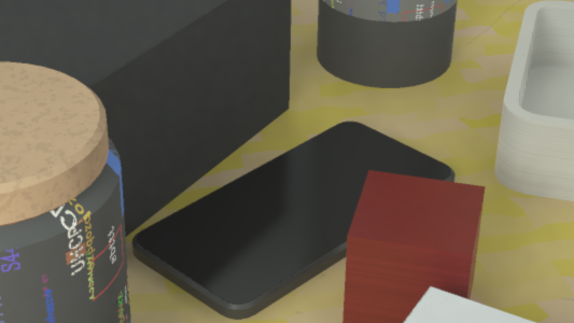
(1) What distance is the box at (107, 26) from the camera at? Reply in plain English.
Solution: It's 55.1 centimeters away.
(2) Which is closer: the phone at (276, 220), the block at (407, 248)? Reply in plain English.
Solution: Pretty sure it's the block.
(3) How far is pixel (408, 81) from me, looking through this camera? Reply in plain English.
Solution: I'd estimate 68.4 centimeters.
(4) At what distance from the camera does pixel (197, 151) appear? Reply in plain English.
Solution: Roughly 59.5 centimeters from the viewpoint.
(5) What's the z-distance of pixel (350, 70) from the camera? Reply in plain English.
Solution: 68.5 centimeters from the camera.
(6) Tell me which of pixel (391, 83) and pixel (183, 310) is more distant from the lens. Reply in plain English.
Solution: Pixel (391, 83) is farther.
